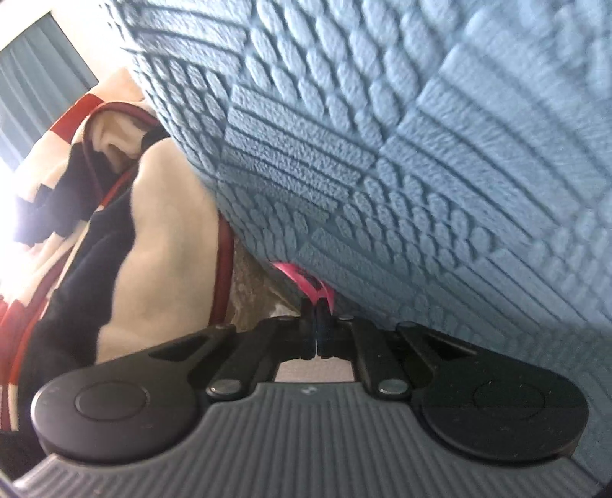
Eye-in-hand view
- Which is nearer to us in this shot, the spot at 397,441 or the spot at 246,303?
1. the spot at 246,303 2. the spot at 397,441
- 2
- Which is nearer to us in this shot, the spot at 212,226 or the spot at 371,396?
1. the spot at 371,396 2. the spot at 212,226
- 1
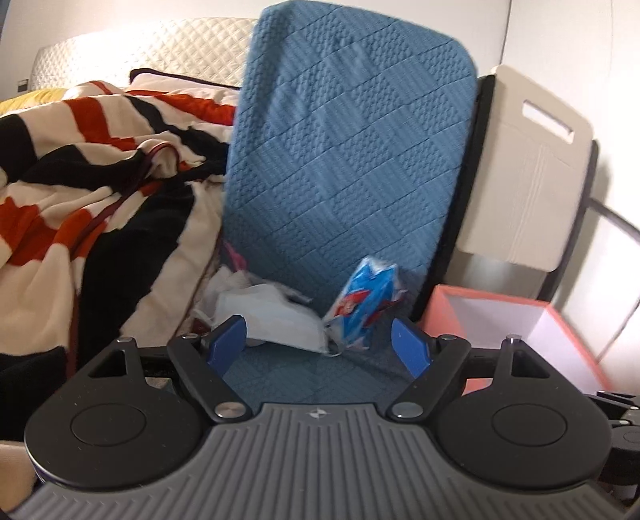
- Which is nearer to us in this shot, the spot at 476,55 or the spot at 285,219?
1. the spot at 285,219 2. the spot at 476,55
- 1
- Which is nearer to us in this shot, the spot at 381,163 or the spot at 187,383?
1. the spot at 187,383 2. the spot at 381,163
- 1
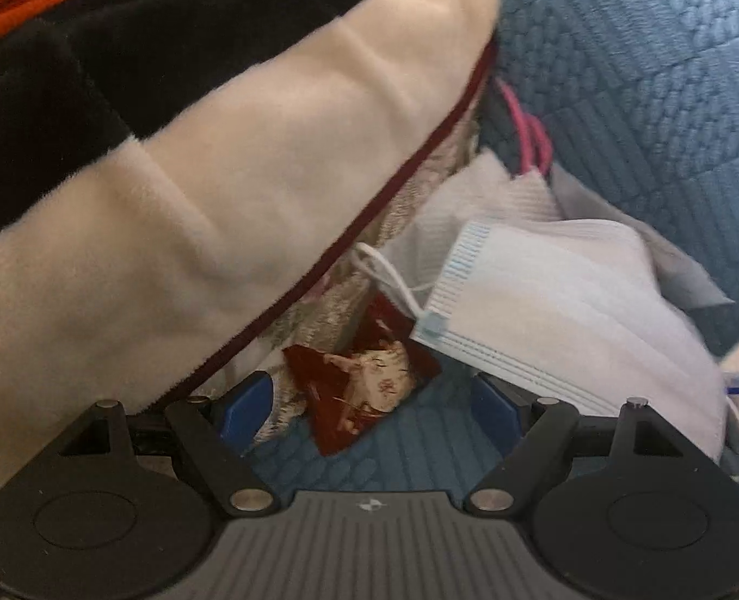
- Which is nearer to us in this shot, the spot at 314,270 or the spot at 112,385?
1. the spot at 112,385 2. the spot at 314,270
- 1
- Which is nearer to us in this shot, the spot at 40,421 or the spot at 606,378?
1. the spot at 40,421 2. the spot at 606,378
- 1
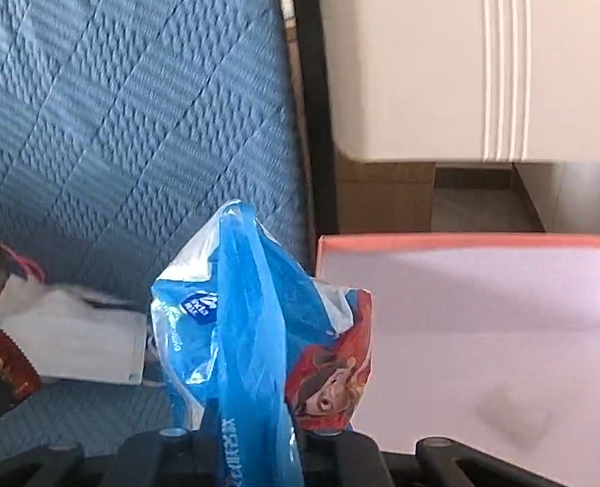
- Which is nearer to us in this shot, the spot at 572,197 or the spot at 337,100?
1. the spot at 337,100 2. the spot at 572,197
- 1
- Which is nearer to us in this shot, the spot at 416,35 or the spot at 520,174?
1. the spot at 416,35 2. the spot at 520,174
- 1
